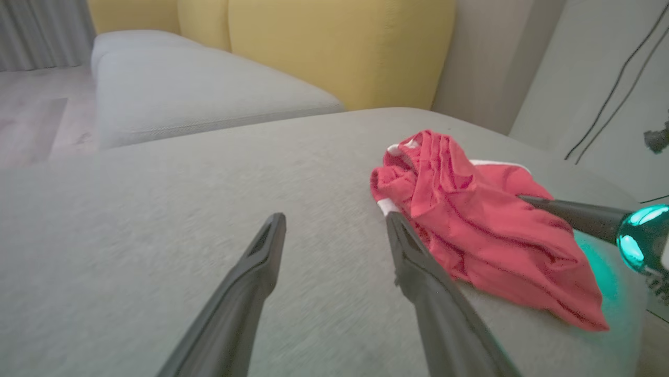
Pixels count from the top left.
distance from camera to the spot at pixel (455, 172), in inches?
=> Depth: 7.4 in.
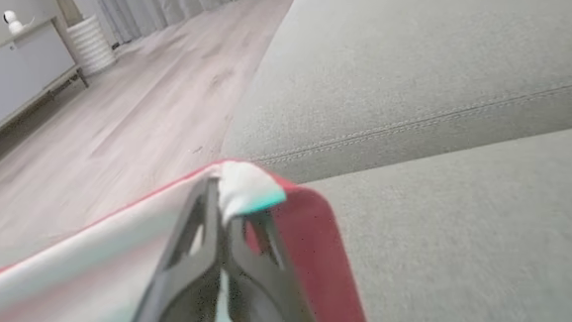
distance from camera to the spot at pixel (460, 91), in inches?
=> Depth: 20.3 in.
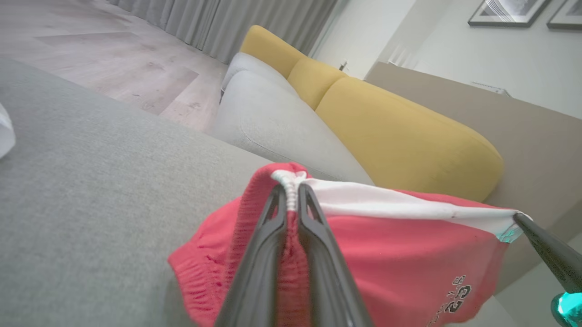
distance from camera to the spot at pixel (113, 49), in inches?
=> Depth: 56.8 in.
